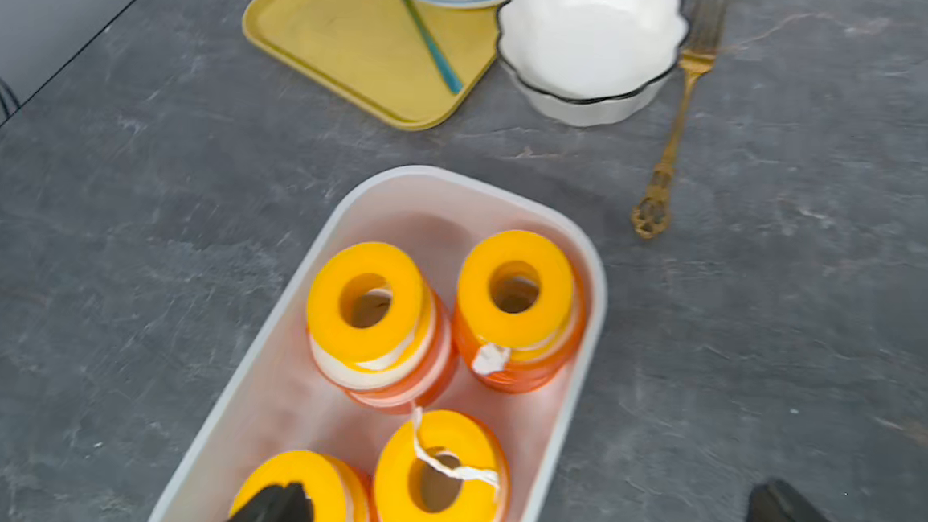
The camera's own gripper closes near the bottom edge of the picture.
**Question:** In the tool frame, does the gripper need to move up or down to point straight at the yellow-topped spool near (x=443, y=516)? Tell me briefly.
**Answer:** Move the gripper down.

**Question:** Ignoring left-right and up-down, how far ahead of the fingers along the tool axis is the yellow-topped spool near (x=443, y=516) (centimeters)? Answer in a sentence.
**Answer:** To be level with the yellow-topped spool near (x=443, y=516), the gripper must still advance 10.1 centimeters.

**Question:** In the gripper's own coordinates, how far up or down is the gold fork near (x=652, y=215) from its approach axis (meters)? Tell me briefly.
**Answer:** Move the gripper 0.083 meters down.

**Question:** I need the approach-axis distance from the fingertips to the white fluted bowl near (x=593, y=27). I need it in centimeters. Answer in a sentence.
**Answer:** Depth-wise, along the approach, the white fluted bowl near (x=593, y=27) lies in front of the fingers by 38.6 centimeters.

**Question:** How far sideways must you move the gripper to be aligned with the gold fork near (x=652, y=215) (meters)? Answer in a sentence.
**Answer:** To be in line with the gold fork near (x=652, y=215), the fingertips should slide 0.082 meters to the right.

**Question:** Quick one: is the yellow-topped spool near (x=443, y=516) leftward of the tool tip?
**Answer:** yes

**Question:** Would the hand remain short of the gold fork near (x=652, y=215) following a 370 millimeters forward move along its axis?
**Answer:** no

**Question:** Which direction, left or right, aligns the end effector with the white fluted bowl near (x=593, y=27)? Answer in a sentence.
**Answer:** From the hand's current position, the white fluted bowl near (x=593, y=27) is to the right.

